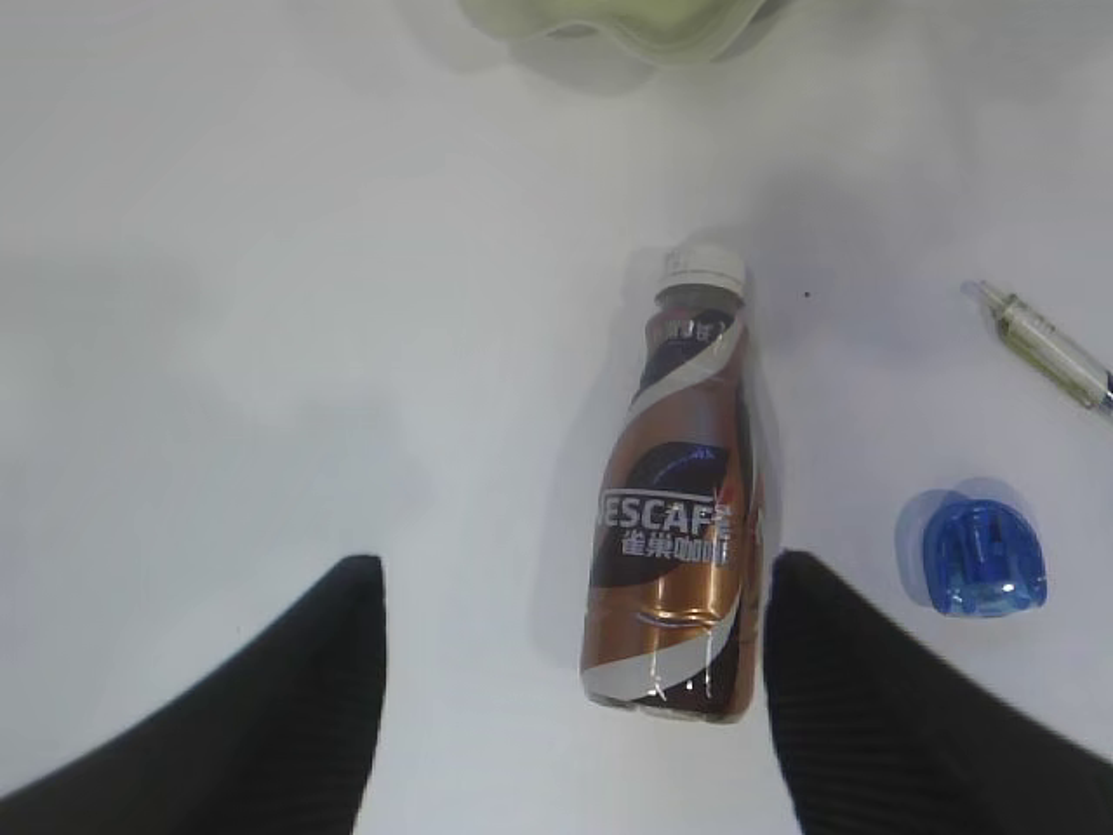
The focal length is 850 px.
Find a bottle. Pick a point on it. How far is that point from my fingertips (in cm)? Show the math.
Where the fingertips would meet: at (574, 614), depth ≈ 12.0 cm
Bottle: at (673, 599), depth ≈ 26.7 cm
Forward = object depth − fingertip depth = 26.7 − 12.0 = 14.7 cm
Right of the fingertips ≈ 3.4 cm
Down from the fingertips ≈ 3.4 cm
Distance = √(forward² + right² + down²) = √(14.7² + 3.4² + 3.4²) = 15.5 cm
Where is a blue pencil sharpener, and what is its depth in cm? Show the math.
Pixel: (983, 555)
Edge pixels: (985, 500), (985, 616)
Span in pixels = 616 − 500 = 116 px
Actual span ≈ 4.0 cm
Distance = focal length × actual span / span in pixels = 850 × 4.0 / 116 = 29.3 cm
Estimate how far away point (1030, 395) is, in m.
0.321
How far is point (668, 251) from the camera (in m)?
0.350
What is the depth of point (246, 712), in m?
0.079
